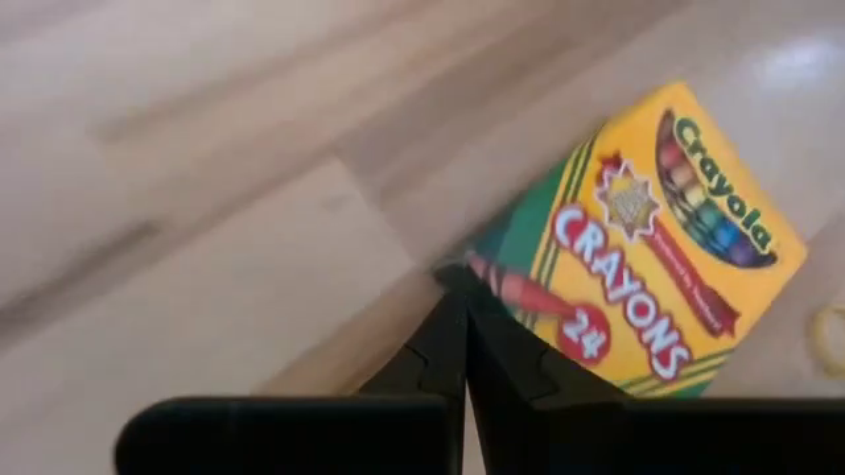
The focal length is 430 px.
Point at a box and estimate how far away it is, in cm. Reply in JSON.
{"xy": [638, 259], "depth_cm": 11.6}
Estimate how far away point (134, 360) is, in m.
0.104
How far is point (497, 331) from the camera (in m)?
0.081
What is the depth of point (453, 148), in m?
0.137
